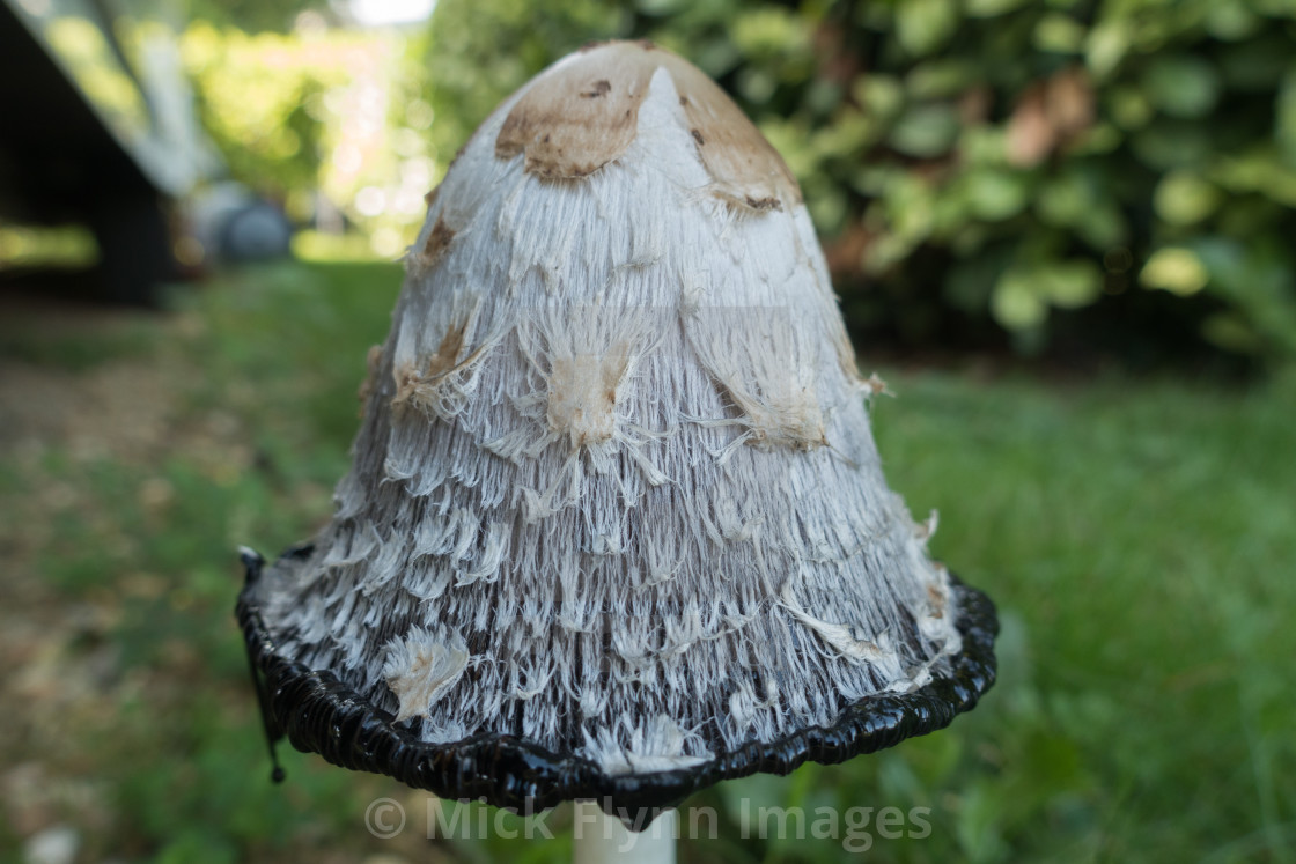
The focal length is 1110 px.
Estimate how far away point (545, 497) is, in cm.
9.4
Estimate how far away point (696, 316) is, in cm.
9.7
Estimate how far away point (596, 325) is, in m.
0.096
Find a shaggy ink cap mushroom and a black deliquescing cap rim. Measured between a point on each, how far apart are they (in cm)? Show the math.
Shaggy ink cap mushroom: at (615, 484), depth ≈ 9.6 cm
Black deliquescing cap rim: at (573, 775), depth ≈ 8.7 cm
Gap across the image ≈ 2.3 cm
Depth gap = 9.6 - 8.7 = 0.9 cm
Straight-line distance = √(gap across the image² + depth gap²) = √(2.3² + 0.9²) = 2.5 cm
